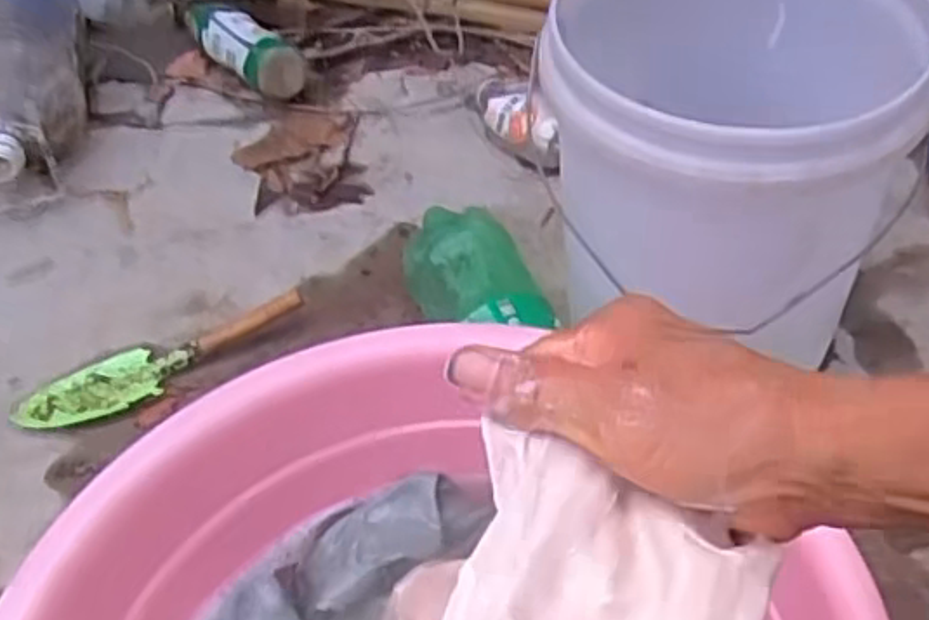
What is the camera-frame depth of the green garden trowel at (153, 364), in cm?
89.4
